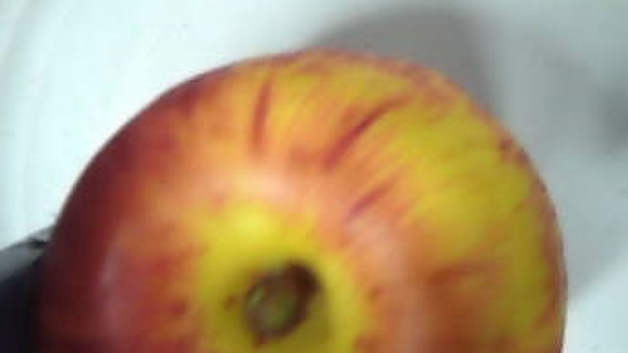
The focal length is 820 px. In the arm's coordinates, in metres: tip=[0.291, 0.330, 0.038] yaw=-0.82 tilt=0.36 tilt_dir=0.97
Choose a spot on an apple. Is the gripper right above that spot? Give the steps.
Apple: pixel (299, 284)
Spot straight below the gripper: (377, 238)
Error right in the image ~ -0.006 m
Error up in the image ~ 0.003 m
Image right, in the arm's axes = (cos(yaw), sin(yaw)) = (cos(-0.82), sin(-0.82)) = (0.682, -0.731)
Image up, in the arm's axes = (-sin(yaw), cos(yaw)) = (0.731, 0.682)
Move = error right * image right + error up * image up = -0.006 * (0.682, -0.731) + 0.003 * (0.731, 0.682) = (-0.002, 0.006) m
New position = tip + move = (0.291, 0.330) + (-0.002, 0.006) = (0.289, 0.336) m
Distance to move = sqrt((-0.002)**2 + 0.006**2) = 0.006 m
Lined up (within 0.02 m)? 0.006 < 0.02, so yes
